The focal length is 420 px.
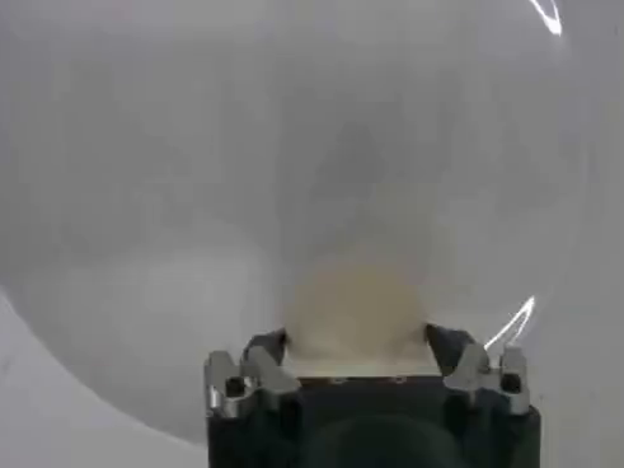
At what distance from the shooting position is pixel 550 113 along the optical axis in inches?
9.51

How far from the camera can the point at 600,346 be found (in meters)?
0.277

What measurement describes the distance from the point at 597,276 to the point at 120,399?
303 millimetres

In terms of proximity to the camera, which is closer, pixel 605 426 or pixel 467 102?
pixel 467 102

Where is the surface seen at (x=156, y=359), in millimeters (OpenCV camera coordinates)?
(-80, 65, 217)

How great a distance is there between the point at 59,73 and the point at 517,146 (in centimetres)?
24.4

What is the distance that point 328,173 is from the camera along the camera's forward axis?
0.737 ft

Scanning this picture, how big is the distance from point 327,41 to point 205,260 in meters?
0.130

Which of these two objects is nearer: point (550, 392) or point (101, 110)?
point (101, 110)

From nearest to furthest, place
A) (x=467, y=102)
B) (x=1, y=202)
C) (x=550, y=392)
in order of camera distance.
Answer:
(x=1, y=202)
(x=467, y=102)
(x=550, y=392)

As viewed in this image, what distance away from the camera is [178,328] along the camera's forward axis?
0.219 metres

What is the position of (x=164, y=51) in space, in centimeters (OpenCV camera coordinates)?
(-7.1, -8.8, 20.5)

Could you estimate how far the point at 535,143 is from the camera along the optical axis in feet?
0.795

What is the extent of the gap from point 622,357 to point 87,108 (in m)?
0.372

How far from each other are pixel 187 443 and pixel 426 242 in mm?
172

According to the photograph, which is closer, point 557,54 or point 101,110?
point 101,110

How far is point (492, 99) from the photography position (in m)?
0.234

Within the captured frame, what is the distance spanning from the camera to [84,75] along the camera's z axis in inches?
7.85

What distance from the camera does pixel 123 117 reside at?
20.4 centimetres

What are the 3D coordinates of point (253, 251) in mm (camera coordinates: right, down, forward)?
(-30, 9, 222)

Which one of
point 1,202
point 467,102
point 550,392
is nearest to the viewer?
point 1,202

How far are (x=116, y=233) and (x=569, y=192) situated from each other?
0.264 m

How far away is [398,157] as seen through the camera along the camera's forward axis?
23.0 centimetres
